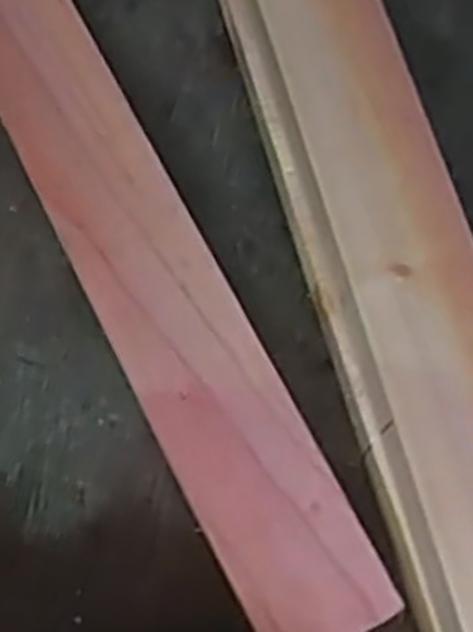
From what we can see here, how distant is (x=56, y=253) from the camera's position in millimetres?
437

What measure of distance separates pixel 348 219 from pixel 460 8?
0.620ft

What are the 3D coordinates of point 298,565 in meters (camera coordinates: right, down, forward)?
(0.025, 0.100, 0.369)

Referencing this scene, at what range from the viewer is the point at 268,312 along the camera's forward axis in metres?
0.434

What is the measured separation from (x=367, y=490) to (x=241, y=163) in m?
0.172

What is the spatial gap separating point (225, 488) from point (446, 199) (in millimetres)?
150

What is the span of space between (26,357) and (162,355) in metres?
0.069

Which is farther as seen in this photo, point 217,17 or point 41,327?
point 217,17

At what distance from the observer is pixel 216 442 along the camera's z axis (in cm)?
38.4

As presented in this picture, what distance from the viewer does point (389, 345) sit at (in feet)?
1.215

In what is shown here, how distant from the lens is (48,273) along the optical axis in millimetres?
435

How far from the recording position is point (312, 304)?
0.437 metres

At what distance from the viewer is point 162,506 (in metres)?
0.400

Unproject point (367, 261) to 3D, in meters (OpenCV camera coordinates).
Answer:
(0.055, -0.023, 0.383)

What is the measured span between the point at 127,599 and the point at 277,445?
0.091 m

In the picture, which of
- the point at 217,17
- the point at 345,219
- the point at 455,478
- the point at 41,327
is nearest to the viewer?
the point at 455,478

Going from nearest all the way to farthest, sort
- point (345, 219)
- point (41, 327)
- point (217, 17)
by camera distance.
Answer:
point (345, 219)
point (41, 327)
point (217, 17)

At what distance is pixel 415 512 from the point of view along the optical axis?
14.24 inches

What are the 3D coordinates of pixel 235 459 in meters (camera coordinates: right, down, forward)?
(-0.001, 0.060, 0.381)

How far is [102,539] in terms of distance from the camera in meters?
0.396

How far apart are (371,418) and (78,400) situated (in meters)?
0.134

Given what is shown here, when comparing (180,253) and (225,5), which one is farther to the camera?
(225,5)

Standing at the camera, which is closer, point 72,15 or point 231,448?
point 231,448
